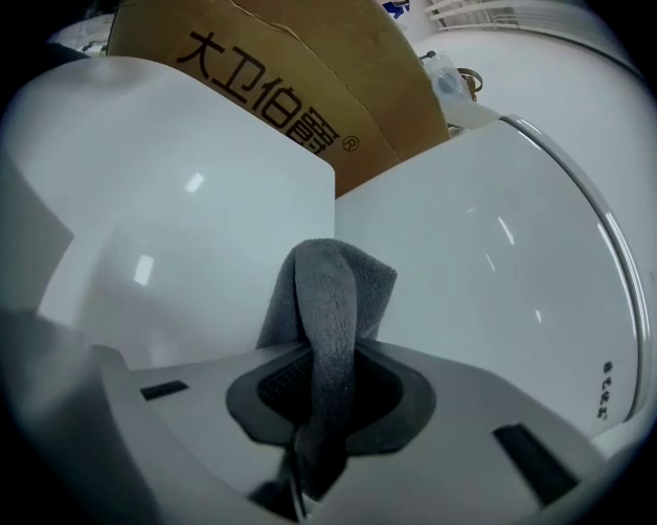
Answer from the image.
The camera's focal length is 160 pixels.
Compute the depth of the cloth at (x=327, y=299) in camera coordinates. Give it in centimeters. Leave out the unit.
9.2
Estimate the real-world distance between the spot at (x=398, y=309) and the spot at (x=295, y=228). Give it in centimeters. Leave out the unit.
14.1
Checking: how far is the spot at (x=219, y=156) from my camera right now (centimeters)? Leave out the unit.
12.0
